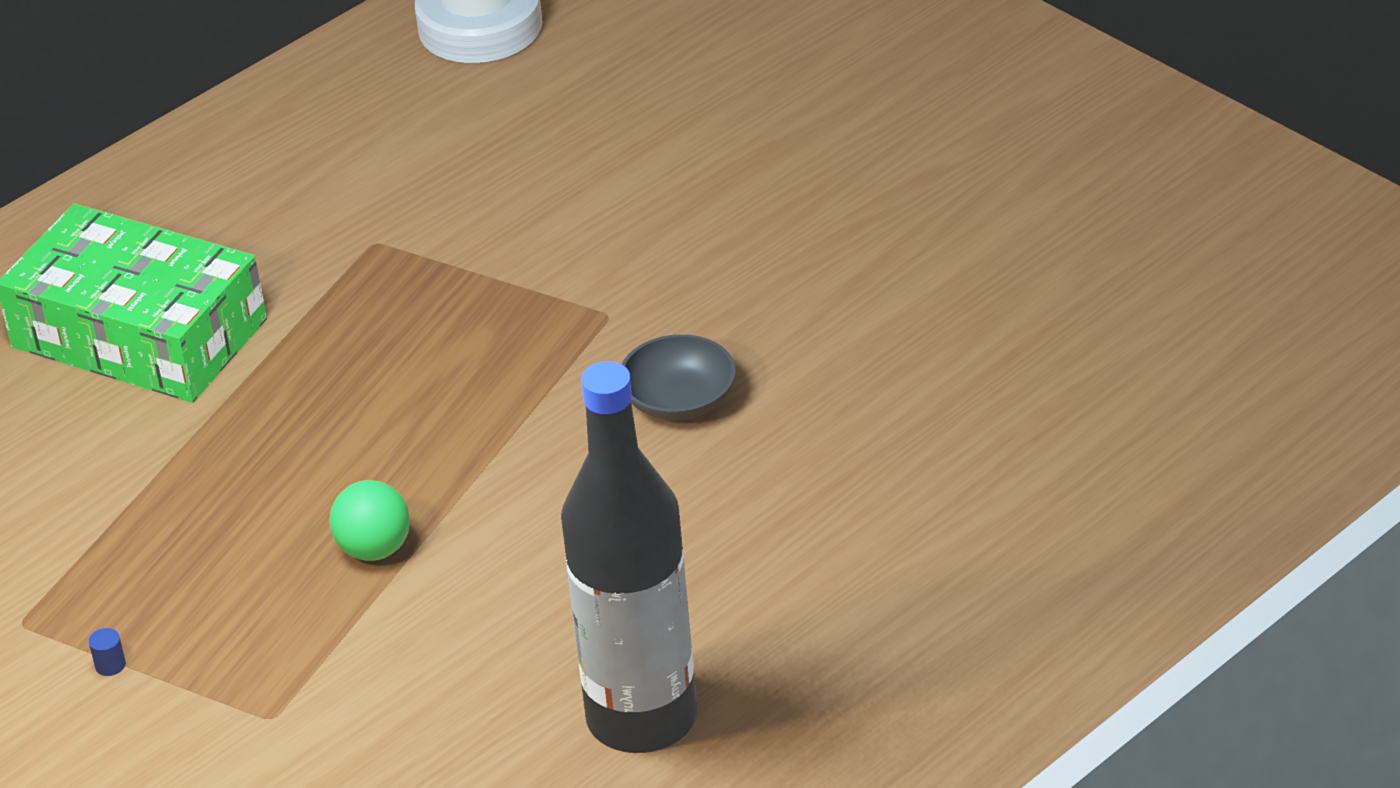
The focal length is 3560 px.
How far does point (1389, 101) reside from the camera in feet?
13.315

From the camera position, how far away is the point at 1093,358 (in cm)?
264.9

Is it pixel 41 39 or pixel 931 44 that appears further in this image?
pixel 41 39

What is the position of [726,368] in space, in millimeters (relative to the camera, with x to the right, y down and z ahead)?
(20, -19, 2640)

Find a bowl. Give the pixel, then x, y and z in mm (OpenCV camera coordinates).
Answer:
(679, 376), at (-15, -13, 2656)

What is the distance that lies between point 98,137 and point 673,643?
2.011m

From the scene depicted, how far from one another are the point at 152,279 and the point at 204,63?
161.4 cm

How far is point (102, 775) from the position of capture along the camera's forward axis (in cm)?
239.5

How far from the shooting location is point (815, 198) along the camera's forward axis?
9.225 feet

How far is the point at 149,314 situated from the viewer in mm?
2653

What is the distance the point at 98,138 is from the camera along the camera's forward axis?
415.9 centimetres

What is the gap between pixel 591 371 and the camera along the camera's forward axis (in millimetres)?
2214

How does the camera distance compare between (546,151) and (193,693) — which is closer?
(193,693)

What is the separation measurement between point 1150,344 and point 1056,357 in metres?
0.071

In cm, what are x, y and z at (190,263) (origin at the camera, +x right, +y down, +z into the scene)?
(-38.5, -9.9, 269.5)

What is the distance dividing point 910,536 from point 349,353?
474mm

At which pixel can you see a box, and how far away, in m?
(132, 302), 2.665 m

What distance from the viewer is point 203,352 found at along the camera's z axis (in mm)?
2667

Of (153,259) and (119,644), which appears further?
(153,259)
